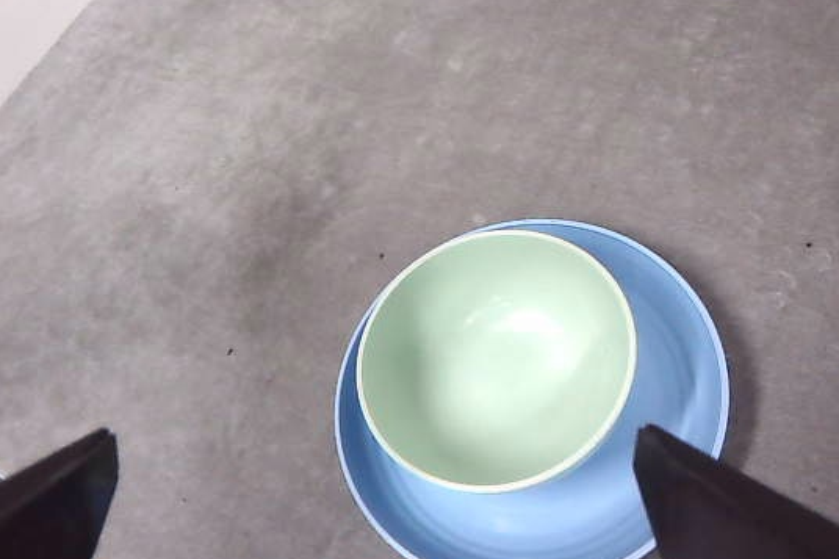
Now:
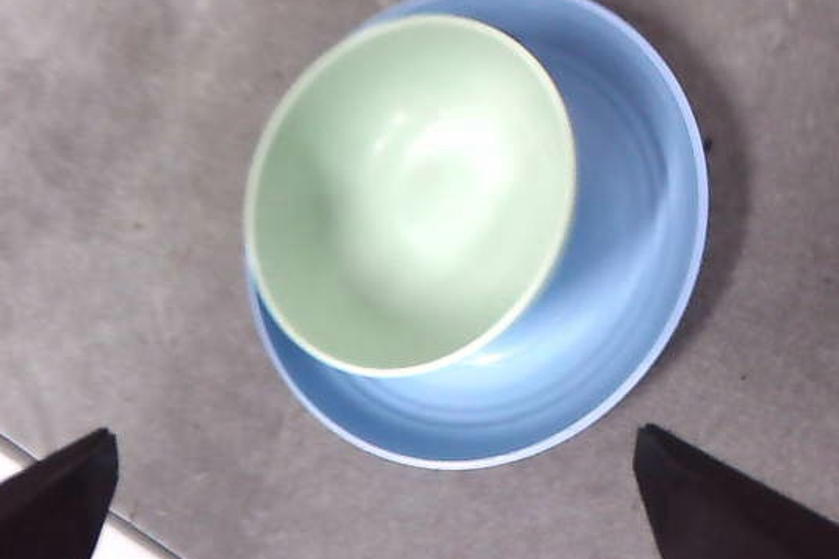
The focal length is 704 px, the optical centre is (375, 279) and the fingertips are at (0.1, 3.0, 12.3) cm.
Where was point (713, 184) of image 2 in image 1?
[728, 400]
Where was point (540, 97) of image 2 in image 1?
[612, 304]
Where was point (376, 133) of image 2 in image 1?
[469, 310]
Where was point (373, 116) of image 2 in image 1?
[470, 296]
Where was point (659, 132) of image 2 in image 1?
[691, 352]
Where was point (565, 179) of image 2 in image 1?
[623, 372]
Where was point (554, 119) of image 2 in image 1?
[622, 327]
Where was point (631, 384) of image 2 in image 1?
[658, 541]
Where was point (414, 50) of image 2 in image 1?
[517, 254]
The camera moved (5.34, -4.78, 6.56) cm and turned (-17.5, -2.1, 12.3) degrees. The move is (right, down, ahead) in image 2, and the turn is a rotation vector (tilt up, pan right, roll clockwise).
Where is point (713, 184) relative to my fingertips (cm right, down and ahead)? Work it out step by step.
In image 1: (728, 400)
Lens distortion: small
With the camera's turn undone = (728, 400) rotated by (17.5, 2.1, -12.3) degrees = (760, 101)
Parallax in y = 101 - 184 = -83 px
Pixels from centre = 101 - 279 = -178 px
Depth = (focal length * move down - pixels from centre * move ahead) / parallax = (704 * (-4.78) - (-178) * 6.56) / (-83) = (-3365.12 - (-1167.68)) / (-83) = -2197.44 / (-83) = 26.5 cm
Right of the camera = (x - centre x) * depth / focal length = (713 - 375) * 26.5 / 704 = 12.7 cm
Down from the camera = (y - centre y) * depth / focal length = (184 - 279) * 26.5 / 704 = -3.6 cm
From the fingertips = (right, down, depth) - fingertips = (12.7, -3.6, 26.5) - (0.1, 3.0, 12.3) = (12.6, -6.6, 14.2) cm
If I closed now, would that point be between the fingertips? no
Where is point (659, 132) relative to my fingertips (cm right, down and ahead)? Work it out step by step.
In image 1: (691, 352)
Lens distortion: small
With the camera's turn undone = (691, 352) rotated by (17.5, 2.1, -12.3) degrees = (718, 59)
Parallax in y = 59 - 132 = -73 px
Pixels from centre = 59 - 279 = -220 px
Depth = (focal length * move down - pixels from centre * move ahead) / parallax = (704 * (-4.78) - (-220) * 6.56) / (-73) = (-3365.12 - (-1443.2)) / (-73) = -1921.92 / (-73) = 26.3 cm
Right of the camera = (x - centre x) * depth / focal length = (659 - 375) * 26.3 / 704 = 10.6 cm
Down from the camera = (y - centre y) * depth / focal length = (132 - 279) * 26.3 / 704 = -5.5 cm
From the fingertips = (right, down, depth) - fingertips = (10.6, -5.5, 26.3) - (0.1, 3.0, 12.3) = (10.5, -8.5, 14.0) cm
If I closed now, would that point be between the fingertips? no
